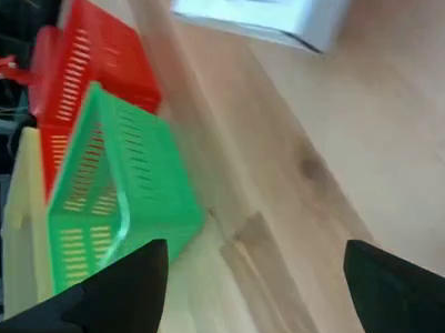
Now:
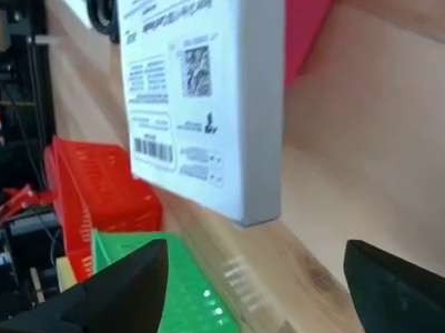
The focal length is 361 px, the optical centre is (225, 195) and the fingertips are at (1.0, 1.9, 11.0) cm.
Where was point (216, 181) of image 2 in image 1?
[280, 0]
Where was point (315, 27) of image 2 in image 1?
out of view
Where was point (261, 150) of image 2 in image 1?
out of view
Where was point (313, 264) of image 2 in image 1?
[308, 154]
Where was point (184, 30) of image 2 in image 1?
out of view
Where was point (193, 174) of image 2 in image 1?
out of view
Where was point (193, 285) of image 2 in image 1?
[174, 166]
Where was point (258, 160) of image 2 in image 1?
out of view
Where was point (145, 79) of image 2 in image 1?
out of view
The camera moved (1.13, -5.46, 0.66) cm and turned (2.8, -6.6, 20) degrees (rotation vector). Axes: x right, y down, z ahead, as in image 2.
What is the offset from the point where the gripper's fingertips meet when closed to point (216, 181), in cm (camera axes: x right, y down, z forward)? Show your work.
Same point in image 1: (280, 0)
Lens distortion: small
With the camera's turn undone = (280, 0) rotated by (-2.8, 6.6, -20) degrees = (254, 6)
Parallax in y = 6 - 181 = -175 px
Pixels from centre = 6 - 195 = -189 px
Depth = (focal length × move down - pixels from centre × move ahead) / parallax = (361 × (-5.46) - (-189) × 0.66) / (-175) = (-1971.06 - (-124.74)) / (-175) = -1846.32 / (-175) = 10.6 cm
Right of the camera = (x - centre x) × depth / focal length = (216 - 225) × 10.6 / 361 = -0.3 cm
Down from the camera = (y - centre y) × depth / focal length = (181 - 195) × 10.6 / 361 = -0.4 cm
Offset = (right, down, depth) - fingertips = (-0.3, -0.4, 10.6) - (1.0, 1.9, 11.0) = (-1.3, -2.3, -0.4) cm
Between the fingers? no
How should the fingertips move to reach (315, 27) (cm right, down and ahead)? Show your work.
Same point in image 1: out of view, so can't triangulate
Depth ≈ 11.5 cm
Right of the camera = (x - centre x) × depth / focal length = (315 - 225) × 11.5 / 361 = 2.9 cm
Down from the camera = (y - centre y) × depth / focal length = (27 - 195) × 11.5 / 361 = -5.4 cm
Offset = (right, down, depth) - fingertips = (2.9, -5.4, 11.5) - (1.0, 1.9, 11.0) = (1.9, -7.3, 0.5) cm
Between the fingers? no
